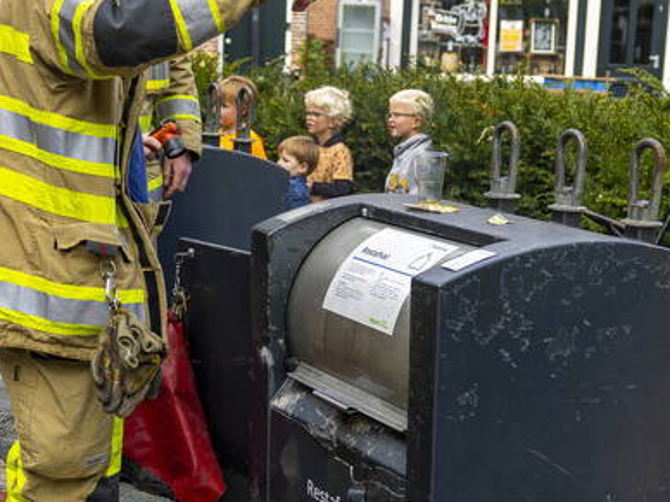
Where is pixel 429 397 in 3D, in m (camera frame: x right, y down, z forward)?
(0.21, 0.32, 3.15)

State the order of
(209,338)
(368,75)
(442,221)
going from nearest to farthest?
(442,221)
(209,338)
(368,75)

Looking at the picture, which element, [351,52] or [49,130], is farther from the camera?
[351,52]

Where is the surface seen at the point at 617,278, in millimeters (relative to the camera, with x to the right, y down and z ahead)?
(646, 65, 3333)

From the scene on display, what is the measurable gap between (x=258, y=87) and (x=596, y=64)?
14975mm

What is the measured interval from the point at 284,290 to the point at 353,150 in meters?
5.11

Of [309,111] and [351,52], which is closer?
[309,111]

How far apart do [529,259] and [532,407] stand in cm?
35

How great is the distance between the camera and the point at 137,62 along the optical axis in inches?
120

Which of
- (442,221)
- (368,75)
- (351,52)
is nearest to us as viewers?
(442,221)

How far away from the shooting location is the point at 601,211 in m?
6.16

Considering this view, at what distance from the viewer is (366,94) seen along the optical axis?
897cm

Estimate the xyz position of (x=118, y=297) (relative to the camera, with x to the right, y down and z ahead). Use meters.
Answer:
(-0.52, 0.11, 3.39)

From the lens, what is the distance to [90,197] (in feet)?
10.9

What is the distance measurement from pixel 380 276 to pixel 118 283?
63 cm

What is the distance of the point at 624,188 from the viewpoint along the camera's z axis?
607cm

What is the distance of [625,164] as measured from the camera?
616 centimetres

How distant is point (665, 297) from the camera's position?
11.2 ft

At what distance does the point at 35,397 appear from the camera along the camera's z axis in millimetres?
3377

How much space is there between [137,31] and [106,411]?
95 centimetres

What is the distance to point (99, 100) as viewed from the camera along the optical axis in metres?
3.33

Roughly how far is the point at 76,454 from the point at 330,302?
743 mm

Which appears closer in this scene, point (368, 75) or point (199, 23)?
point (199, 23)
